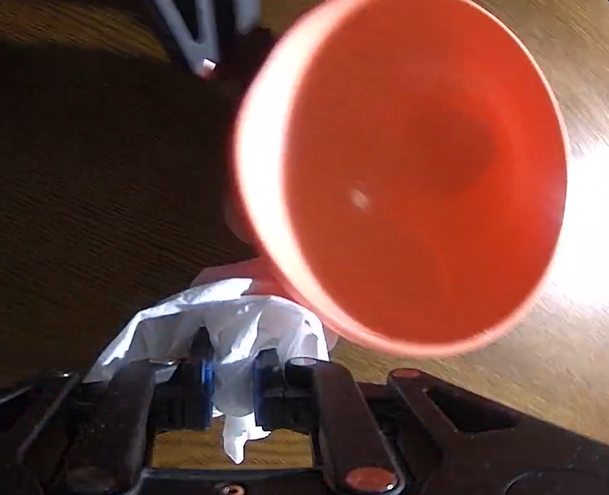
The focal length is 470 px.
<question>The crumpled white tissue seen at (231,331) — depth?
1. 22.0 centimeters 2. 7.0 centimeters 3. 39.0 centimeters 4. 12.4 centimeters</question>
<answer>4.</answer>
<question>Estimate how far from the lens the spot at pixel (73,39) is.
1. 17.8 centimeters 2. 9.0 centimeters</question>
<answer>1.</answer>
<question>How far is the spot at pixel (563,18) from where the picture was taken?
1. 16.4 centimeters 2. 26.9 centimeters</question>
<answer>2.</answer>
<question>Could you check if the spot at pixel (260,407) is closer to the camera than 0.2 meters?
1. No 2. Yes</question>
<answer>2.</answer>
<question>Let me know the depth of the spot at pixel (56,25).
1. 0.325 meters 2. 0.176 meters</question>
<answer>2.</answer>
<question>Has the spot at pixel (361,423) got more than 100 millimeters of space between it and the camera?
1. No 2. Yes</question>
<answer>1.</answer>
